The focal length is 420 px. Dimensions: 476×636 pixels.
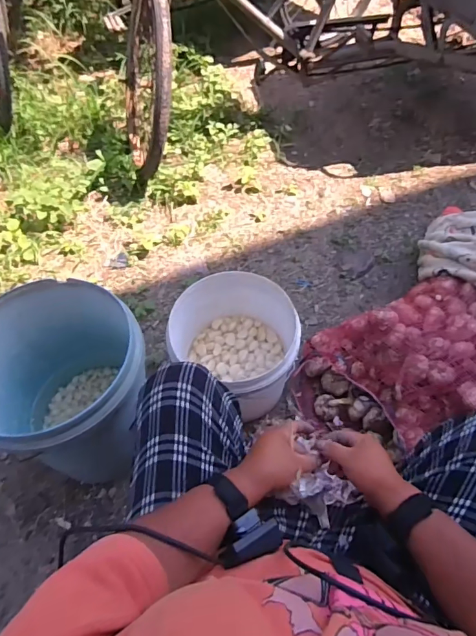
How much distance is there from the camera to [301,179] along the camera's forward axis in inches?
56.45

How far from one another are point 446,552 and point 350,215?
3.510 ft

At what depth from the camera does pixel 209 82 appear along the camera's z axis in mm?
1667

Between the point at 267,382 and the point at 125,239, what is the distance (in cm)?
76.3

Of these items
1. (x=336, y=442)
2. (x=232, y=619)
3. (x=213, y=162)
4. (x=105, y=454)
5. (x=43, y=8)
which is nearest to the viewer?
(x=232, y=619)

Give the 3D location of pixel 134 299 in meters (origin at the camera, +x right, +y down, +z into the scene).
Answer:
(-0.297, -0.053, 1.203)

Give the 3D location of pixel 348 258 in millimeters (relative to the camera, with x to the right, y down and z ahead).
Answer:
(316, -169, 1203)

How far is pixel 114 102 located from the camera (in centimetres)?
163.7

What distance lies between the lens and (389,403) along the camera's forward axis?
0.90 metres

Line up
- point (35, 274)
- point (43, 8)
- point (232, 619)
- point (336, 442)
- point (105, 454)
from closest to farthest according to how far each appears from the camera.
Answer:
1. point (232, 619)
2. point (336, 442)
3. point (105, 454)
4. point (35, 274)
5. point (43, 8)

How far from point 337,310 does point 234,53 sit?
4.251 feet

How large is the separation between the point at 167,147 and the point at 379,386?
1.14 m

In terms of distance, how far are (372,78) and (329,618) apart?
188.8 cm

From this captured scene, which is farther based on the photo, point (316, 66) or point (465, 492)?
point (316, 66)

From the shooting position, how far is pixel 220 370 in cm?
95.4

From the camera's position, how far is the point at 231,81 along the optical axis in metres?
1.69

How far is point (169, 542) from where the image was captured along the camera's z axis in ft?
1.35

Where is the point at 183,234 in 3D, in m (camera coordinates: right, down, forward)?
(-0.170, -0.263, 1.319)

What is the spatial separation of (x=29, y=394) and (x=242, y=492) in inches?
23.76

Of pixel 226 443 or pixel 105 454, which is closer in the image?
pixel 226 443

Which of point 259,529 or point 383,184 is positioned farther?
point 383,184

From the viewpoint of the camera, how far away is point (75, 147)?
162.1cm

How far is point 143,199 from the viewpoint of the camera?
139.9 centimetres
